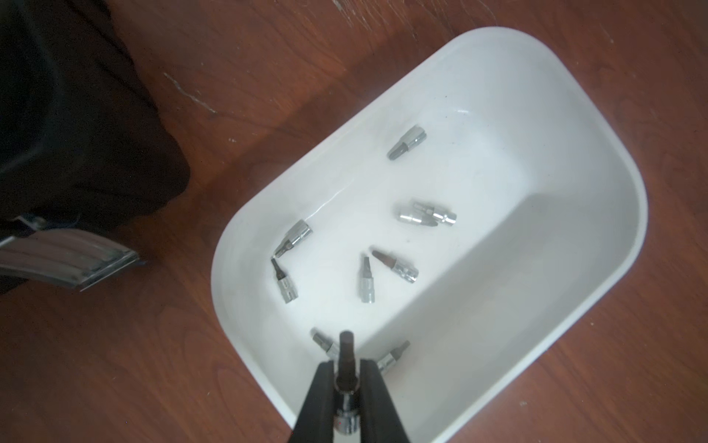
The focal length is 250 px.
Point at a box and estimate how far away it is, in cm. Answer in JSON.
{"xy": [536, 115], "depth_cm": 19.3}
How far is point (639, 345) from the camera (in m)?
0.21
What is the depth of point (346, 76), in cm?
21.3
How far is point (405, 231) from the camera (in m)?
0.21
